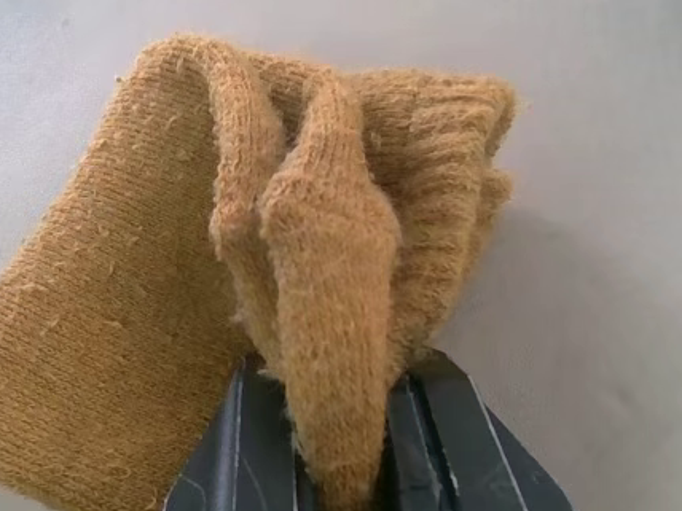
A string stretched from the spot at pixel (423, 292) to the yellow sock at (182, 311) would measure four centimetres.
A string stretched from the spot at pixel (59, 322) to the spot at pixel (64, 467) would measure two centimetres.
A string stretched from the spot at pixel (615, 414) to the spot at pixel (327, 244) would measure six centimetres.
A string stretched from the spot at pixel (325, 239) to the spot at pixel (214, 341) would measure three centimetres.
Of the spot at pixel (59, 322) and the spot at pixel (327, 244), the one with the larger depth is the spot at pixel (59, 322).
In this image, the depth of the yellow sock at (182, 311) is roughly nine centimetres.
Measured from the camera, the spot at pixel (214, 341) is nine centimetres away.
